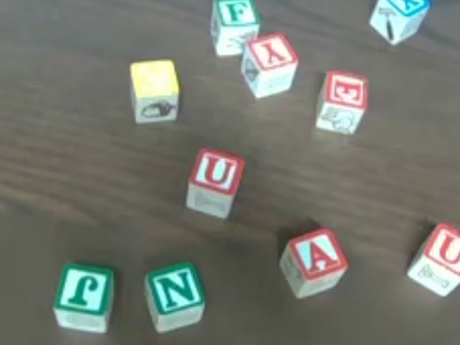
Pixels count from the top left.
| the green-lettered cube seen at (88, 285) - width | 1.3in |
